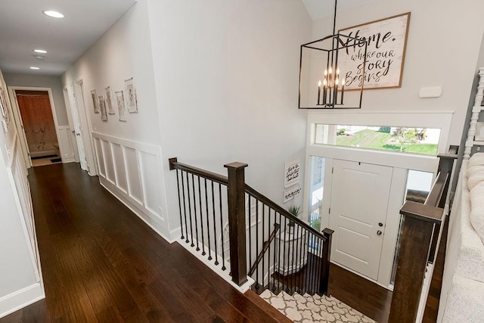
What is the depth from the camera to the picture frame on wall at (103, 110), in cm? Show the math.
Opposite edges: (101, 95), (104, 121)
Actual size across the view ≈ 40.6 cm
Apparent size = sqrt((104 - 101)^2 + (121 - 95)^2) = 26 px
Focal length ≈ 230 px
Distance = focal length * actual size / apparent size = 230 * 40.6 / 26 = 359.2 cm
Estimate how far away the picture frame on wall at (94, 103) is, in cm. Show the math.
Opposite edges: (93, 89), (97, 113)
Actual size across the view ≈ 41.0 cm
Apparent size = sqrt((97 - 93)^2 + (113 - 89)^2) = 24 px
Distance = focal length * actual size / apparent size = 230 * 41.0 / 24 = 392.9 cm
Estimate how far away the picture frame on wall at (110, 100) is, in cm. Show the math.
Opposite edges: (107, 86), (111, 114)
Actual size across the view ≈ 40.3 cm
Apparent size = sqrt((111 - 107)^2 + (114 - 86)^2) = 28 px
Distance = focal length * actual size / apparent size = 230 * 40.3 / 28 = 331.0 cm
